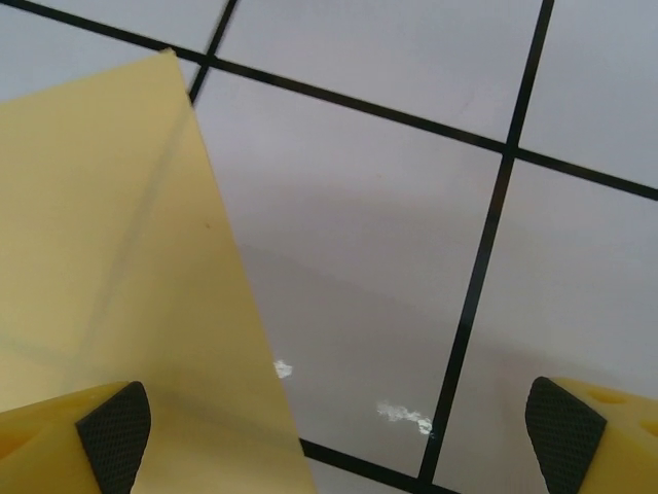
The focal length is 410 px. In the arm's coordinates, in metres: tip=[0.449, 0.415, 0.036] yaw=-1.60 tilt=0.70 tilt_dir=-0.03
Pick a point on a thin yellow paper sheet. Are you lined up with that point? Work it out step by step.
Thin yellow paper sheet: pixel (124, 285)
Spot straight below the gripper: (337, 393)
Gap right in the picture ≈ -0.060 m
Gap up in the picture ≈ 0.030 m
Picture right, in the arm's axes = (cos(yaw), sin(yaw)) = (cos(-1.60), sin(-1.60)) = (-0.029, -1.000)
Picture up, in the arm's axes = (-sin(yaw), cos(yaw)) = (1.000, -0.029)
Move = gap right × picture right + gap up × picture up = -0.060 × (-0.029, -1.000) + 0.030 × (1.000, -0.029) = (0.032, 0.059) m
Goal = tip + move = (0.449, 0.415) + (0.032, 0.059) = (0.481, 0.474) m
Length of the move = √(0.032² + 0.059²) = 0.067 m
Lined up (within 0.02 m)? 0.067 ≥ 0.02, so no
